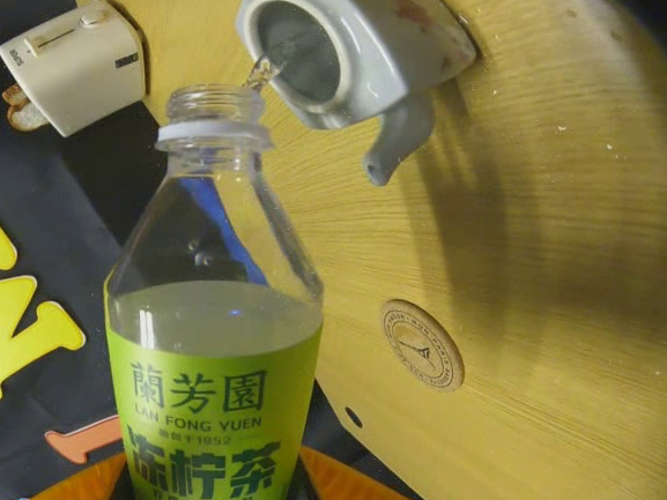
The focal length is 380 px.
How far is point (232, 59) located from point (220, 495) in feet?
1.090

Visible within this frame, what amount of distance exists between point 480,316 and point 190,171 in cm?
19.3

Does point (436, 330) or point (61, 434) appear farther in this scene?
point (61, 434)

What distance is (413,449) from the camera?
0.436m

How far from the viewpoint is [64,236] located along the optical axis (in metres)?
0.514

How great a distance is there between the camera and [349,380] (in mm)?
521

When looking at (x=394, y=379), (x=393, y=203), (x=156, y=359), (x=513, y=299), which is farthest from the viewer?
(x=394, y=379)

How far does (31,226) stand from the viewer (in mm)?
484

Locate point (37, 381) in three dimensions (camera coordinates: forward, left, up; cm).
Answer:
(49.7, 55.7, -28.4)

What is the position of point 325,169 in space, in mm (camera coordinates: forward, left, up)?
(261, 3, 65)

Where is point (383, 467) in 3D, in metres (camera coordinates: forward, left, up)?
(0.798, -0.176, -0.606)

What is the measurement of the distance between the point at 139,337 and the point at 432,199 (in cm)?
16.9

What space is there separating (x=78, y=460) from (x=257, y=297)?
0.862 metres

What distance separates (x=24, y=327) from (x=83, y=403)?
0.219 m

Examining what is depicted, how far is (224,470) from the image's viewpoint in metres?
0.078

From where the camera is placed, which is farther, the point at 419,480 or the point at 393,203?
the point at 419,480

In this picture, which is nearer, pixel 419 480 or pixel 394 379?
pixel 394 379

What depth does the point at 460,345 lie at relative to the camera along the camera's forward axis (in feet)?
0.818

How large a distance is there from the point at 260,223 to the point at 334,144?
164 millimetres

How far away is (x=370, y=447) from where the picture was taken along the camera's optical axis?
62.4 centimetres

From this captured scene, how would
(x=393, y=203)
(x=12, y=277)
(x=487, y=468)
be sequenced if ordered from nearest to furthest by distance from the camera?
(x=393, y=203) → (x=487, y=468) → (x=12, y=277)

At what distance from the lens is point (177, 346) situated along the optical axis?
7.0cm

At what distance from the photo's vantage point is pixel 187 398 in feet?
0.235
